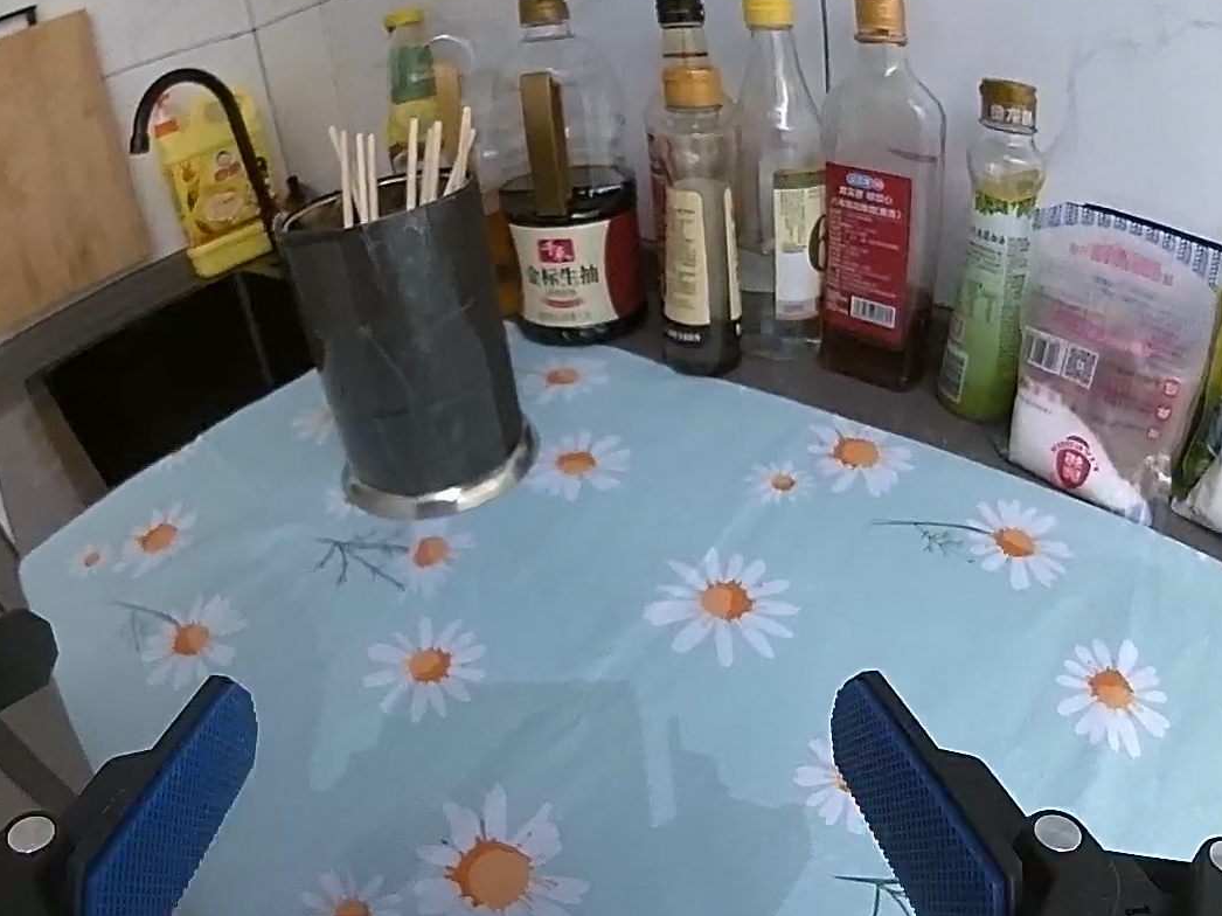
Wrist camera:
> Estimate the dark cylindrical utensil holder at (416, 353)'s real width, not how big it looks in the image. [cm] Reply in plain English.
The width of the dark cylindrical utensil holder at (416, 353) is 9.6 cm.
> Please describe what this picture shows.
A gripper with blue pads is held over a light blue, daisy-patterned covering on a kitchen counter, with a dark container of sticks, several bottles and a sink behind it.
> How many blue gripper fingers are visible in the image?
Two fingers
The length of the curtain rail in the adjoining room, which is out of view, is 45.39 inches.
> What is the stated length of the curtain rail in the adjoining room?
The stated length of the curtain rail is 45.39 inches.
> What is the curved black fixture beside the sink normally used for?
Dispensing water
